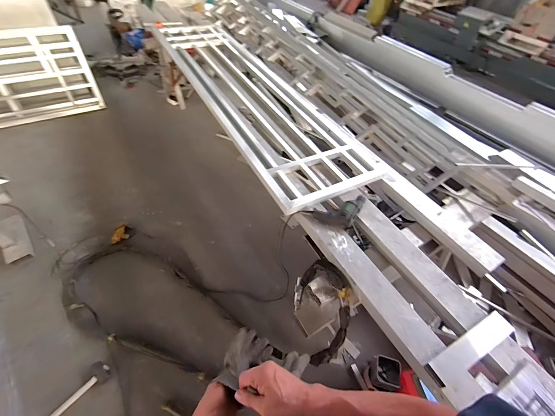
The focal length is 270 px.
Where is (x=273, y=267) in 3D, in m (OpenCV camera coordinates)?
(-0.028, 0.379, 1.691)

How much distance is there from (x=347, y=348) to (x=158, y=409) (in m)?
1.03

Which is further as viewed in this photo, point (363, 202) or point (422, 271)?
point (363, 202)

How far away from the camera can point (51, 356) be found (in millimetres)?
1303

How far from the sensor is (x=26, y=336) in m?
1.22

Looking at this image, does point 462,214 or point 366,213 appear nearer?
point 366,213

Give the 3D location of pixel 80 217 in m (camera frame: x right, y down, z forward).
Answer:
(-1.395, 0.067, 1.888)

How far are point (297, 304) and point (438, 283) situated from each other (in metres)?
0.70

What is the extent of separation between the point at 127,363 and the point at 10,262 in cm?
103.6

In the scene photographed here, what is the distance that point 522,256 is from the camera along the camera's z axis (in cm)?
176.2

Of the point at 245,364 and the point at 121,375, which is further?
the point at 121,375

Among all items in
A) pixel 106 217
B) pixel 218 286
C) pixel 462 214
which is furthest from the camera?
pixel 106 217

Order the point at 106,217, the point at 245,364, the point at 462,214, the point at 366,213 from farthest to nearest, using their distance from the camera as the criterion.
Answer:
the point at 106,217 > the point at 462,214 > the point at 366,213 > the point at 245,364

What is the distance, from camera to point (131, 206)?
6.876 feet

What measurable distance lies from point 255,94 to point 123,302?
1541 mm

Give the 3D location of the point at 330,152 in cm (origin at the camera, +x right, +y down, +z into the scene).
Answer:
(29.3, -30.5, 146.5)

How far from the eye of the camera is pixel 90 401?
4.200 feet

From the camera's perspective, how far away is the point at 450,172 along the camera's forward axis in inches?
63.28

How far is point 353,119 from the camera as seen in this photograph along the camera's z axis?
1.87m

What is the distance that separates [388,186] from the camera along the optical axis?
1.40 metres

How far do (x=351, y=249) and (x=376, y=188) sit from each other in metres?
0.53

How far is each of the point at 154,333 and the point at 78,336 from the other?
414mm

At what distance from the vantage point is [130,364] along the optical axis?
54.91 inches
